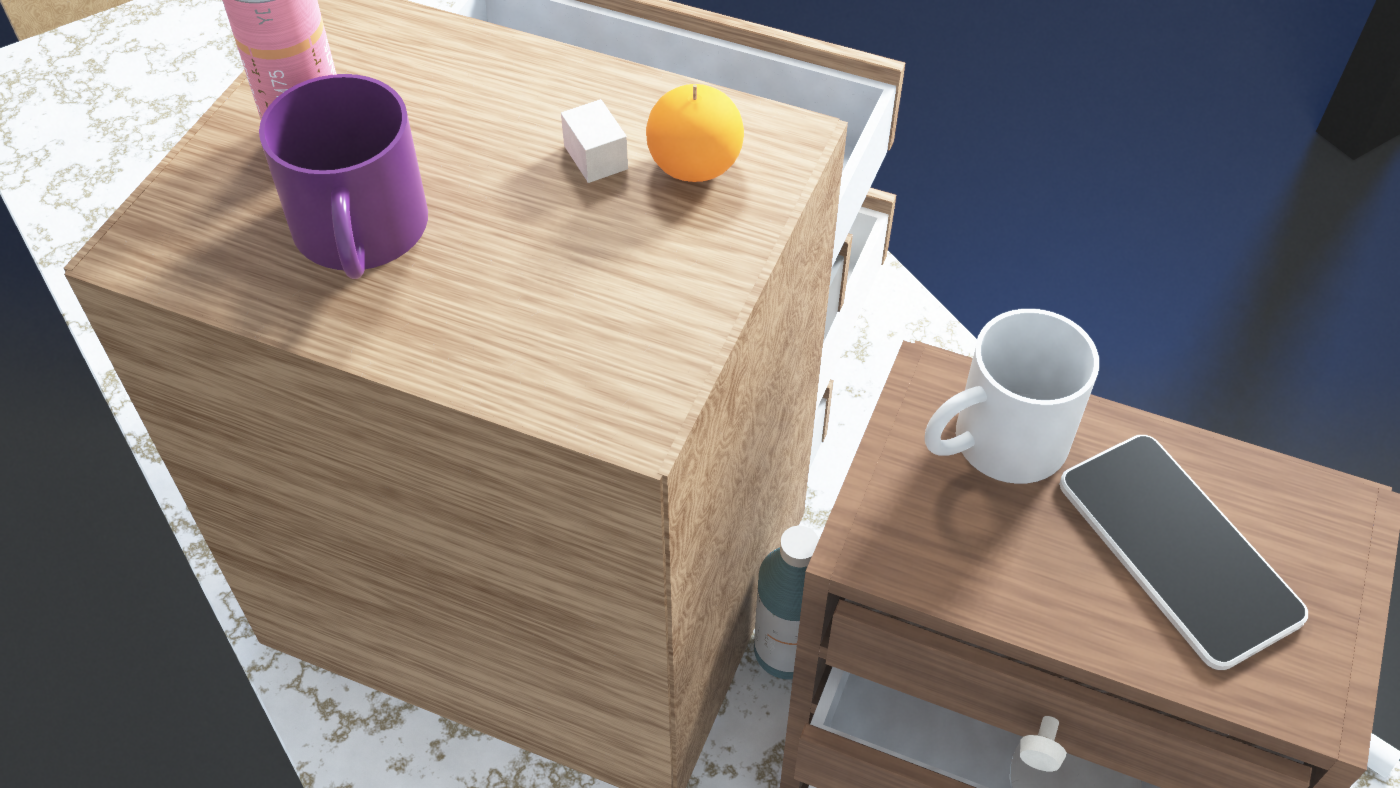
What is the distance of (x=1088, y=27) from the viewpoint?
3143mm

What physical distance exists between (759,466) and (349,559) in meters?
0.303

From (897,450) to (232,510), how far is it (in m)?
0.488

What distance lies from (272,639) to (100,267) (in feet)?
1.520

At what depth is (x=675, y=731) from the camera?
3.434 ft

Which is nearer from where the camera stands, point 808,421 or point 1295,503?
point 1295,503

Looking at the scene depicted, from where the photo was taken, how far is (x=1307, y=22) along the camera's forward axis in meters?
3.154

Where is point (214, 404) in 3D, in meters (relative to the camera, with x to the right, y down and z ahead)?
(-0.313, 0.007, 0.922)

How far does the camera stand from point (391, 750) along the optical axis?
119.3 centimetres

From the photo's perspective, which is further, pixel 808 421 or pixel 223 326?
pixel 808 421

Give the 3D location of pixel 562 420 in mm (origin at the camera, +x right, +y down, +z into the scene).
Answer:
(-77, 15, 800)

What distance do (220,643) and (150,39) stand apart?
965 mm

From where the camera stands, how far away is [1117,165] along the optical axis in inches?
113.50

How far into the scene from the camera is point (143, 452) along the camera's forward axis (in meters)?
1.375

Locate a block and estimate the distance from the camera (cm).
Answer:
(594,141), 89.5 cm

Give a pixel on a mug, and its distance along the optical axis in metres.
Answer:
[353,195], 0.820 metres

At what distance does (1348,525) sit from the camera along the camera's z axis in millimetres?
896

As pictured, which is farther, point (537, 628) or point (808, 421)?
point (808, 421)

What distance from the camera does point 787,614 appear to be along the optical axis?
1.141 metres
